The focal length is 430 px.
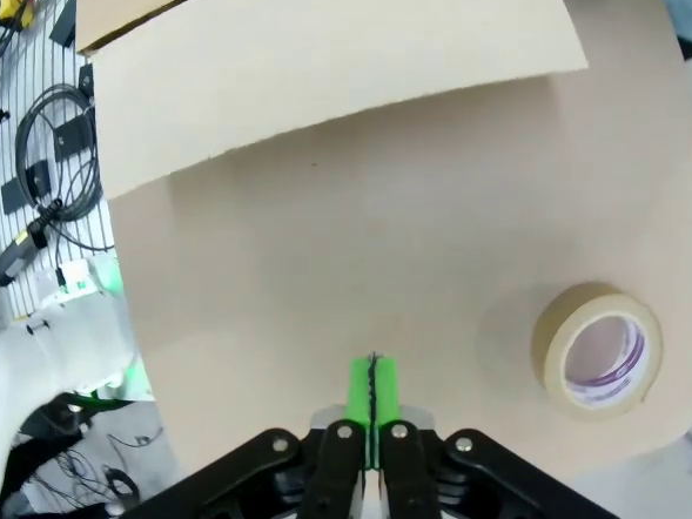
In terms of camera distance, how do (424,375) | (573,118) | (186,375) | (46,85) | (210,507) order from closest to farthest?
1. (210,507)
2. (573,118)
3. (424,375)
4. (186,375)
5. (46,85)

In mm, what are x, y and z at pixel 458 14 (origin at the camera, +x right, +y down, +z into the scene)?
(66, -145, 212)

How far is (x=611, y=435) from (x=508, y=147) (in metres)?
0.297

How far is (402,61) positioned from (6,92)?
0.834m

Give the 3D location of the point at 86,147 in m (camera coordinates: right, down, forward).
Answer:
(-0.402, -0.175, 0.547)

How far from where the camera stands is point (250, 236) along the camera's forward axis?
1.225ft

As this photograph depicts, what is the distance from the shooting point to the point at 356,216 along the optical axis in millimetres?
353

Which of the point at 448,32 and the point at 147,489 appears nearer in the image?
the point at 448,32

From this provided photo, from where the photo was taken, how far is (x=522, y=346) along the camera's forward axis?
1.116 ft

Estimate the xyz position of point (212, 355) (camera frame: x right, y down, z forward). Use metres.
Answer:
(-0.135, 0.096, 0.399)

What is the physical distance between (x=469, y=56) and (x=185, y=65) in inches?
7.28

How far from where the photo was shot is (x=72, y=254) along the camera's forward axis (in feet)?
1.941

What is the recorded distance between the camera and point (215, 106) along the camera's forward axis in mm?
248

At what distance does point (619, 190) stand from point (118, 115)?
0.407 m

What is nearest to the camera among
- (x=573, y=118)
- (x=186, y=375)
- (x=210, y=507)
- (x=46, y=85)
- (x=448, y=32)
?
(x=210, y=507)

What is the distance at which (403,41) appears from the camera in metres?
0.221

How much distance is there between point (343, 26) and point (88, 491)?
8.241ft

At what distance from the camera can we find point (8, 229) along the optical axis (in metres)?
0.618

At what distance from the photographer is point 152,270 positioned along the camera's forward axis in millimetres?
400

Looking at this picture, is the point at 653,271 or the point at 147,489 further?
the point at 147,489

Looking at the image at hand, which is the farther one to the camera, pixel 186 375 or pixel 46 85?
pixel 46 85

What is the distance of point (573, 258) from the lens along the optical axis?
32.1 cm

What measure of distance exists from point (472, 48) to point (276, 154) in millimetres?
200
